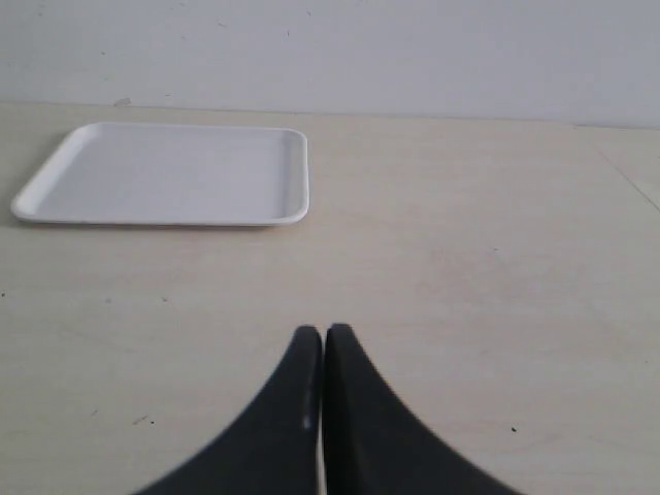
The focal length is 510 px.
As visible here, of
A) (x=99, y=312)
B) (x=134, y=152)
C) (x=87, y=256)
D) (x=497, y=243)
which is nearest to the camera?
(x=99, y=312)

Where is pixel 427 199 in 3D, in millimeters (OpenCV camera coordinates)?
(100, -27, 512)

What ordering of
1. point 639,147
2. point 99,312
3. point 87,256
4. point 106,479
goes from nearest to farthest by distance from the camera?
1. point 106,479
2. point 99,312
3. point 87,256
4. point 639,147

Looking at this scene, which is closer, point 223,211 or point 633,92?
point 223,211

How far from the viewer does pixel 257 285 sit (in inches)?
15.61

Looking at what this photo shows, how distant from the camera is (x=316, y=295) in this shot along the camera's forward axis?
15.35 inches

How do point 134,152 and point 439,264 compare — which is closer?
point 439,264

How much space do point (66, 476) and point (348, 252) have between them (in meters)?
0.252

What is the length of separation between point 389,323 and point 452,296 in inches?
2.39

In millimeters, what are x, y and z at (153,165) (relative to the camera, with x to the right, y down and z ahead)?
(-183, -63, 532)

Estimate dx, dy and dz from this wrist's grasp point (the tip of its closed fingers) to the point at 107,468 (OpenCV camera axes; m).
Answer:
(-0.118, 0.098, 0.154)

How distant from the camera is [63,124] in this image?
1.994 feet

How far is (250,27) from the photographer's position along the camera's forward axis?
0.606 metres

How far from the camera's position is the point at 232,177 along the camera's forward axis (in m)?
0.520

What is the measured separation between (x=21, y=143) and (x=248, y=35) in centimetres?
28.1

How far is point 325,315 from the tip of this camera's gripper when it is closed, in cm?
25.5

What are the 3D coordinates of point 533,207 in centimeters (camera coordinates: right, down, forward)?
(20.5, -1.8, 51.0)

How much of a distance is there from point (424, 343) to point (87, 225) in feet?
0.998

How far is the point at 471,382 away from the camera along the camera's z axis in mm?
332

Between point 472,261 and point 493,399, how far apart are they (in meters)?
0.139

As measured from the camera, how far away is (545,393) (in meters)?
0.328

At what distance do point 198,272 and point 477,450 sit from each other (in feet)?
0.780

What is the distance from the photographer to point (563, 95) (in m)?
0.668

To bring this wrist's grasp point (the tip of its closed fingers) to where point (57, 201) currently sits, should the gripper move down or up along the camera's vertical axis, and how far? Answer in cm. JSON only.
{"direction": "up", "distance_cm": 5.4}

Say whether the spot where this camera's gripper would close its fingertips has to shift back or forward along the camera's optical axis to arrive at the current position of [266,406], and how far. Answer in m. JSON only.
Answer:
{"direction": "back", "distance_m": 0.037}

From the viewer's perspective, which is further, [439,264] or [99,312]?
[439,264]

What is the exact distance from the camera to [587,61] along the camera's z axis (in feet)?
2.102
